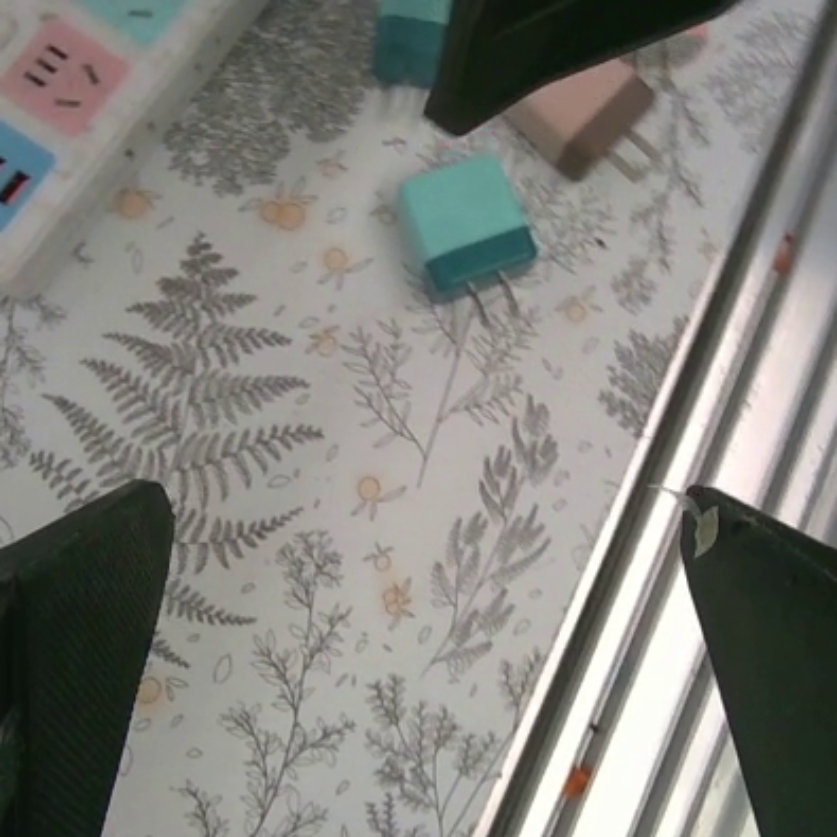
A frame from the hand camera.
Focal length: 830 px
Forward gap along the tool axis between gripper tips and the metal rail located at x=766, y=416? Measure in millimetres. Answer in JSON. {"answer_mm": 129}
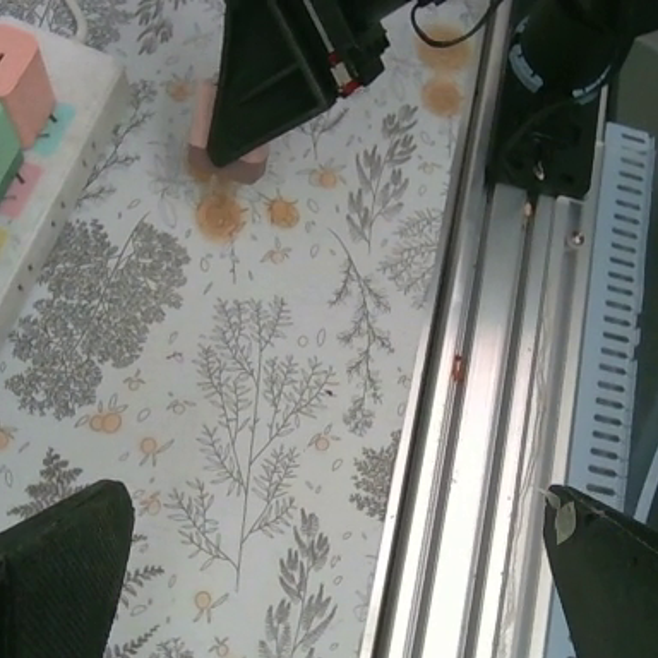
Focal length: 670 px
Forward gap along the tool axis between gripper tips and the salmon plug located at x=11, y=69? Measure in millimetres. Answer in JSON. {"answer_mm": 262}
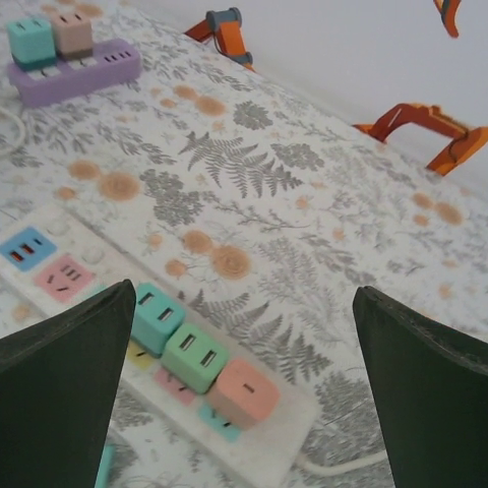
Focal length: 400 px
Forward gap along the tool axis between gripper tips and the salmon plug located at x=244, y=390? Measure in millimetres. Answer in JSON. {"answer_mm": 15}
